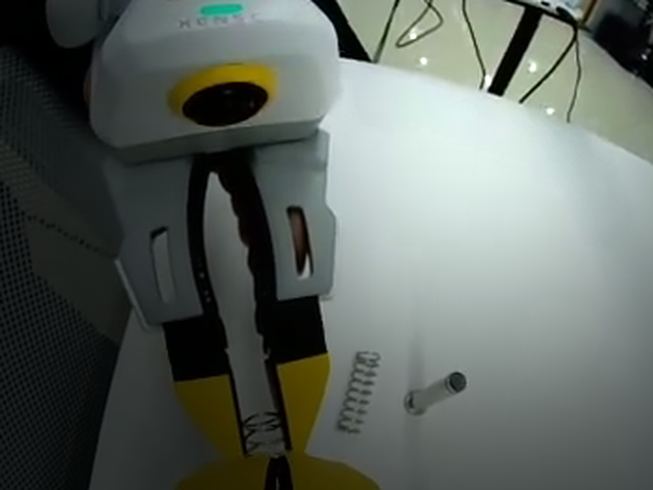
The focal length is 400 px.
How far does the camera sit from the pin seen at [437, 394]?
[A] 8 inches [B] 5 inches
A
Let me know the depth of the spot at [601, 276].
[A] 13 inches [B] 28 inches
A
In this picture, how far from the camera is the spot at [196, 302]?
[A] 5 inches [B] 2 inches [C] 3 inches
A
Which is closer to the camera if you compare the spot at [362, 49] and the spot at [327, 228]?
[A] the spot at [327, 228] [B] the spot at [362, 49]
A
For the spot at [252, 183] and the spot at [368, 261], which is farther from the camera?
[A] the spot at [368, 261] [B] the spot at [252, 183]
A
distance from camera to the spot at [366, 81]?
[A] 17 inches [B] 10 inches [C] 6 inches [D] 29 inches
A
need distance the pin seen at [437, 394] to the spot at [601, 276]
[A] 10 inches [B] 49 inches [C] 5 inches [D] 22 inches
A
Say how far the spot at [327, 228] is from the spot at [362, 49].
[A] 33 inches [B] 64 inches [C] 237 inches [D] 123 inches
A
